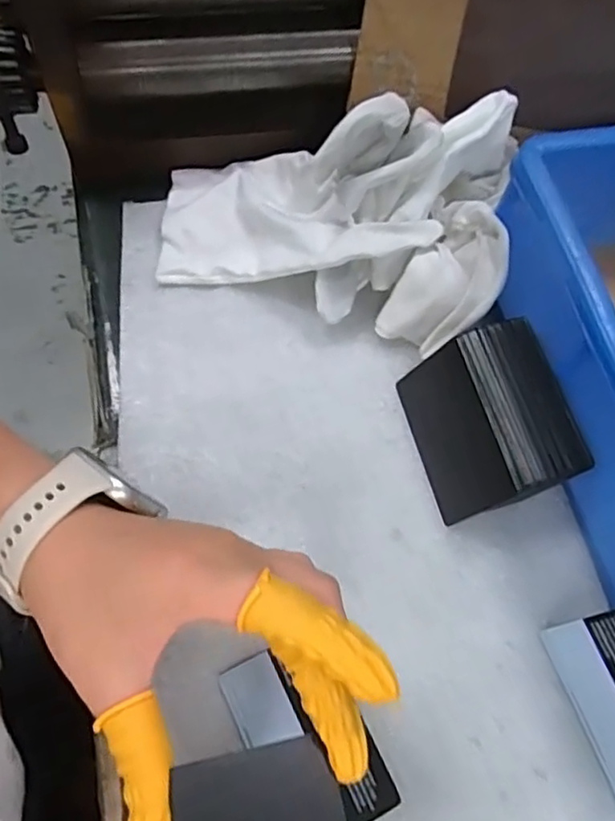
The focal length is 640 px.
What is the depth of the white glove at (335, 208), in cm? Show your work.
Opposite edges: (160, 231), (507, 231)
True span ≈ 19.7 cm
Apparent span = 507 − 160 = 347 px
Distance from the camera = focal length × true span / apparent span = 640 × 19.7 / 347 = 36.3 cm
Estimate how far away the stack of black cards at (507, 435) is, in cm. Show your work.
Opposite edges: (453, 339), (522, 499)
True span ≈ 9.1 cm
Apparent span = √((522 − 453)² + (499 − 339)²) = 174 px
Distance from the camera = focal length × true span / apparent span = 640 × 9.1 / 174 = 33.5 cm
